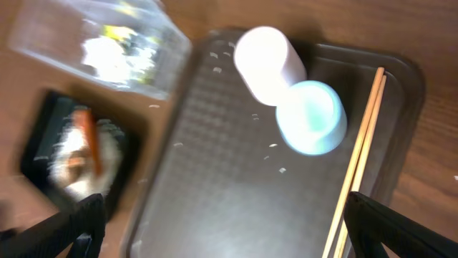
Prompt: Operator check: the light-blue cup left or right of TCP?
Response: I'm going with right.

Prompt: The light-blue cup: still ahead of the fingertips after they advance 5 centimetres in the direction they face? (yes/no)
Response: Yes.

